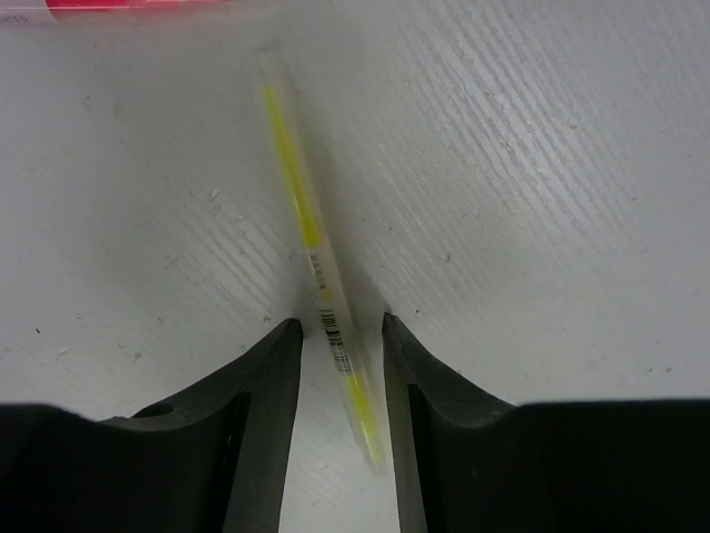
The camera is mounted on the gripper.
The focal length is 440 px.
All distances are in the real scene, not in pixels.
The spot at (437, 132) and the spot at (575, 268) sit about 6.5 centimetres from each other.
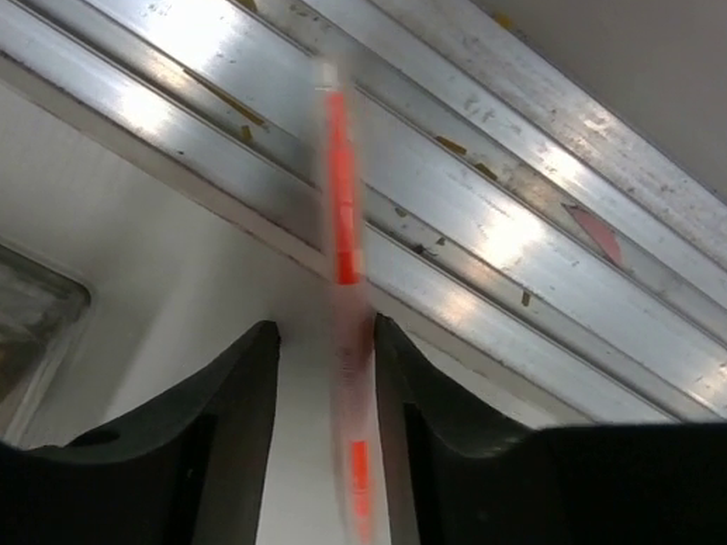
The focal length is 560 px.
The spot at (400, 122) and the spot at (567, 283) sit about 7.2 centimetres from each other.
